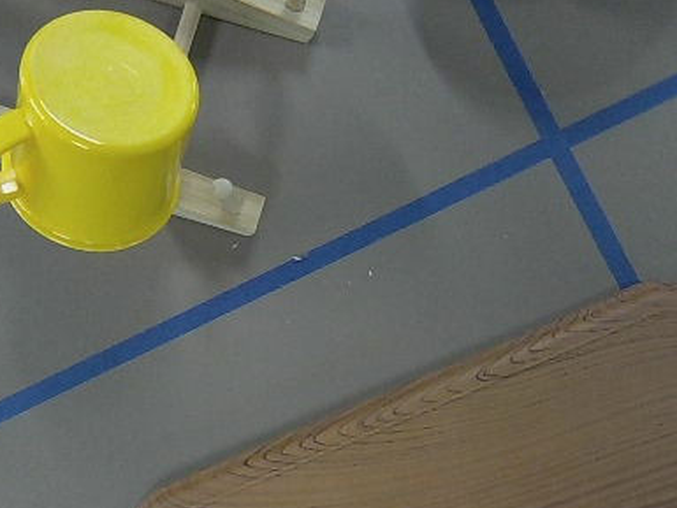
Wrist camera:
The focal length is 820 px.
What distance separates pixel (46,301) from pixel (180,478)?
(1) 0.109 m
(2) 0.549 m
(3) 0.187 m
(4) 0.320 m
1
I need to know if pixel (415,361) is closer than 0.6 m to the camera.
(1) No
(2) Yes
2
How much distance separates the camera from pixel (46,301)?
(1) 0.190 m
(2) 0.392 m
2
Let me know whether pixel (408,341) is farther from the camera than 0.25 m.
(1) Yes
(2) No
1
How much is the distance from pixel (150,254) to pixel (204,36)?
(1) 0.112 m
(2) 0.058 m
1
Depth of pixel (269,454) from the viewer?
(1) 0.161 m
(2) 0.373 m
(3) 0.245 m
2
